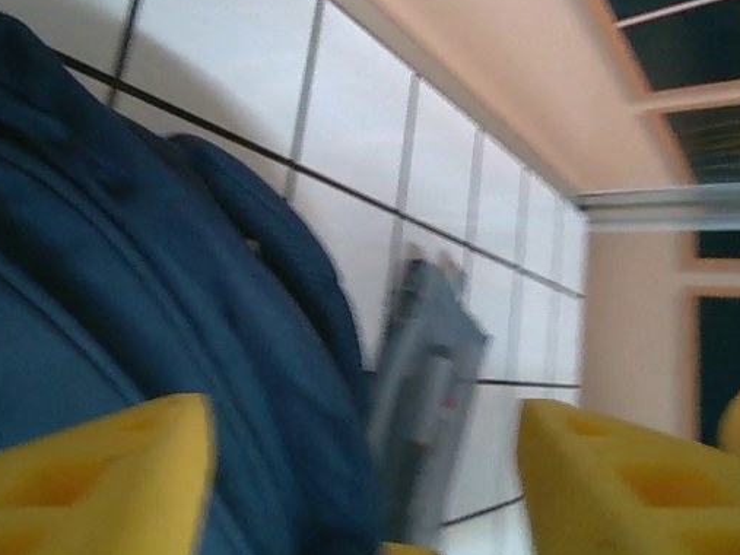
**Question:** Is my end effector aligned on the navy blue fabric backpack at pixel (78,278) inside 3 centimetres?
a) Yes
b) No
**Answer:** b

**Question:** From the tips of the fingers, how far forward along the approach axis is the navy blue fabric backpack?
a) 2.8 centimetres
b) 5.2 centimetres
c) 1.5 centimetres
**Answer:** b

